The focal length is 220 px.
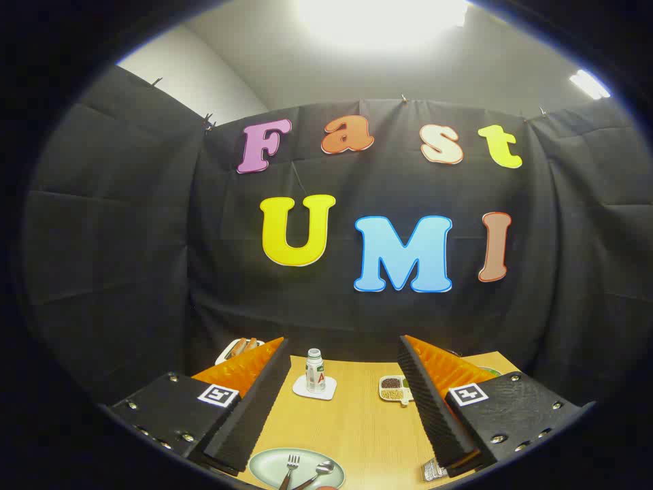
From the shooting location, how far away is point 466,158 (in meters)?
0.722

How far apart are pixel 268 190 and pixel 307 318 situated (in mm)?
601

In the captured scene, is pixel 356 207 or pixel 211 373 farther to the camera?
pixel 356 207

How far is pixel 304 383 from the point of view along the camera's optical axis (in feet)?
1.869

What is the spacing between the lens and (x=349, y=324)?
74.3cm

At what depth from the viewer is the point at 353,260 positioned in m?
0.760

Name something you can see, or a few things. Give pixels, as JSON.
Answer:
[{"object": "plate", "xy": [268, 462]}, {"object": "worktop", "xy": [349, 425]}]

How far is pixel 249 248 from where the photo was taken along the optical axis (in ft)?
2.788

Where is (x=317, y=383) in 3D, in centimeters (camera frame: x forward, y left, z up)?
(51.2, 3.9, -45.7)

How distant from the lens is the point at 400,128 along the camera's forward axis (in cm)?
79.9

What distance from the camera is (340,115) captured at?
2.854 ft

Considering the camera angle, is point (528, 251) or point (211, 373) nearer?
point (211, 373)

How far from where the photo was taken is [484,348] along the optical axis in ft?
2.130

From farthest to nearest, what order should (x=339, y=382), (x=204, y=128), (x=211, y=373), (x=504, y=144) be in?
(x=204, y=128), (x=504, y=144), (x=339, y=382), (x=211, y=373)

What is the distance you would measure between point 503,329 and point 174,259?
1.513 meters

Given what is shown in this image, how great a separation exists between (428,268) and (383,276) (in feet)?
0.543

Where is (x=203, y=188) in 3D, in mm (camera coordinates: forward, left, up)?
(941, 628, 325)

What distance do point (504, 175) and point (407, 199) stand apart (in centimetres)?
51.2
